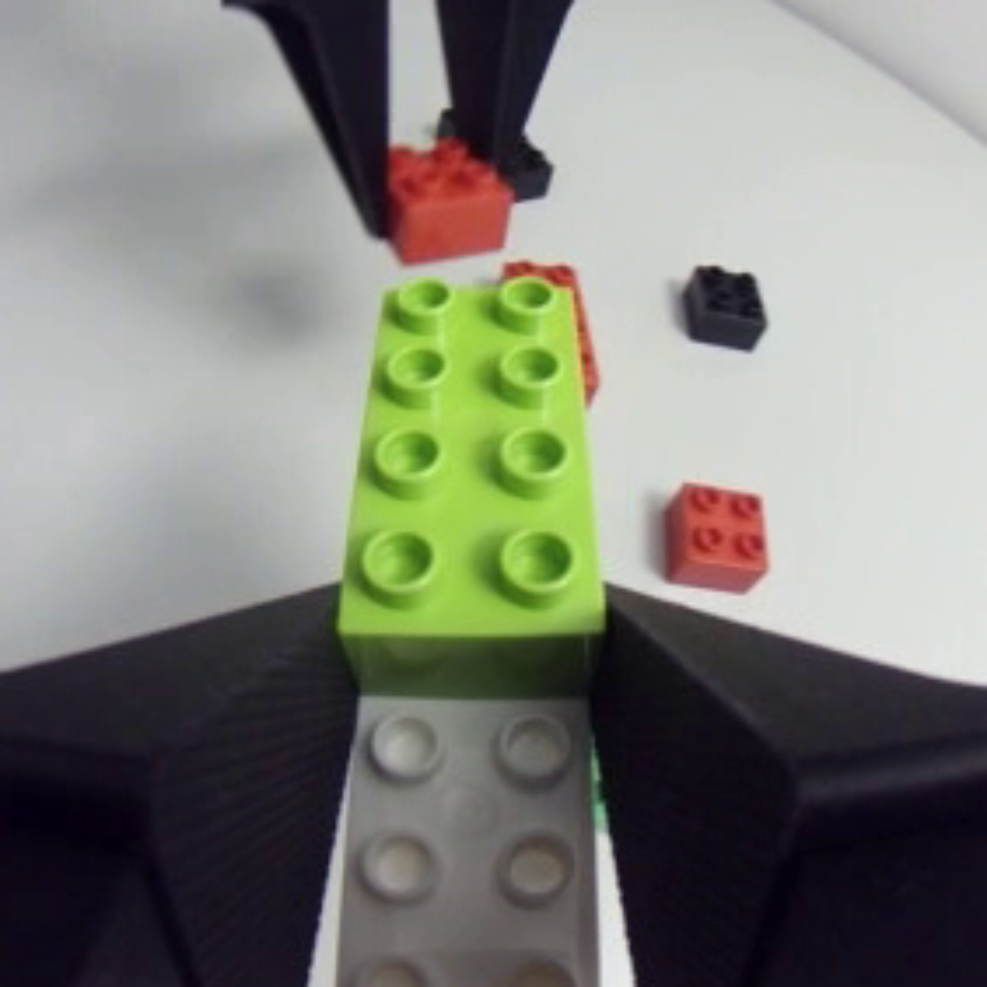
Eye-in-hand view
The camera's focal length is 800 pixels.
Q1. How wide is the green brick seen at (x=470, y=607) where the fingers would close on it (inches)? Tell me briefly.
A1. Around 1.3 inches across.

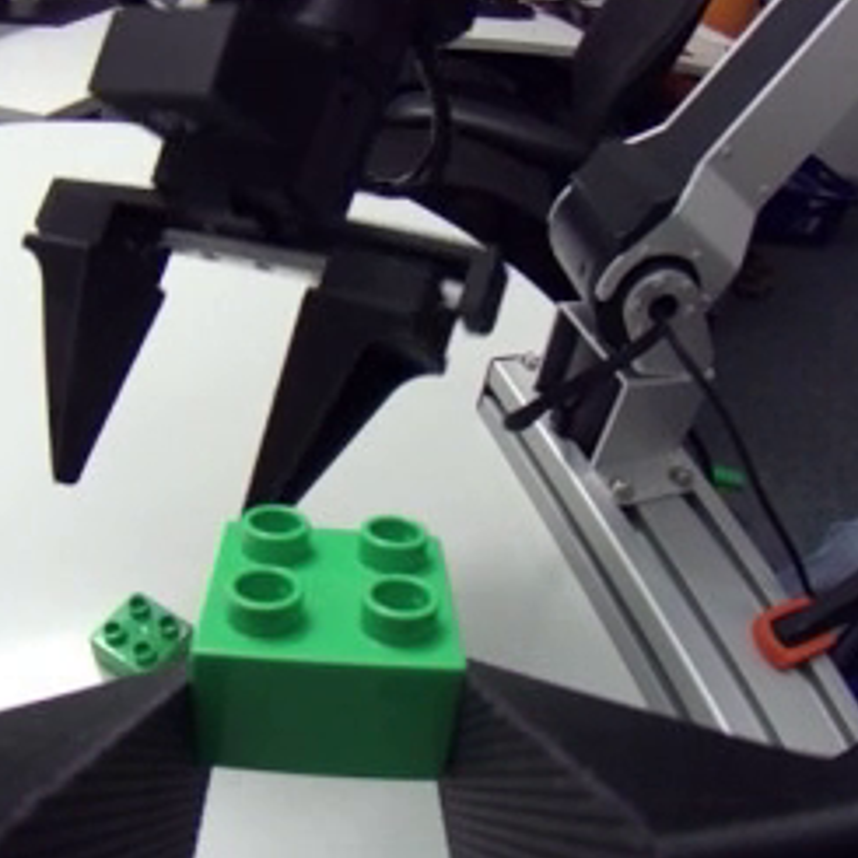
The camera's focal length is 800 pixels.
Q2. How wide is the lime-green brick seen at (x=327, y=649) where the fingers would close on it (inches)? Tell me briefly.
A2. Around 1.3 inches across.

